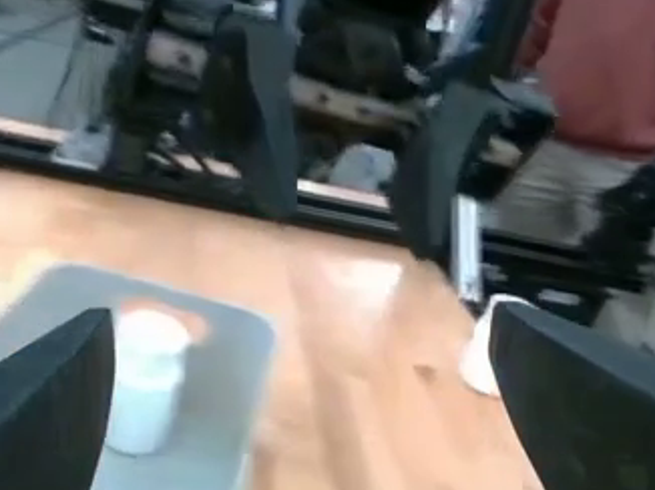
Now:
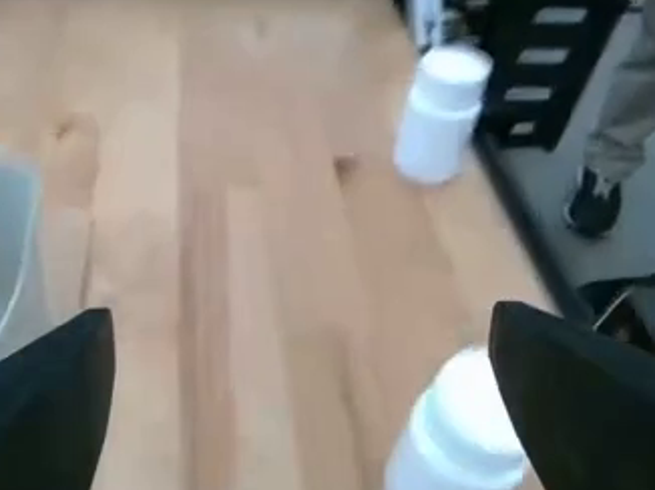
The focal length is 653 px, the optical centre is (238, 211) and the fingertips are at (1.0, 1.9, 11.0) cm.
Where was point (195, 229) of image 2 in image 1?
[328, 402]
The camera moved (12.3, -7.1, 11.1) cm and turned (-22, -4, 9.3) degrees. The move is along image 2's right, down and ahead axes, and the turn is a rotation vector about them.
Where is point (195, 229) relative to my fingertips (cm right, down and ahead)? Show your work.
In image 1: (328, 402)
Lens distortion: small
With the camera's turn undone = (328, 402) rotated by (22, 4, -9.3) degrees = (381, 127)
Parallax in x = 381 - 195 = 186 px
Pixels from centre = 381 - 238 = 143 px
Depth = (focal length * move right - pixels from centre * move ahead) / parallax = (653 * 12.3 - 143 * 11.1) / 186 = (8031.9 - 1587.3) / 186 = 6444.6 / 186 = 34.6 cm
Right of the camera = (x - centre x) * depth / focal length = (195 - 238) * 34.6 / 653 = -2.3 cm
Down from the camera = (y - centre y) * depth / focal length = (229 - 211) * 34.6 / 653 = 1.0 cm
Offset = (right, down, depth) - fingertips = (-2.3, 1.0, 34.6) - (1.0, 1.9, 11.0) = (-3.3, -0.9, 23.6) cm
Between the fingers? no
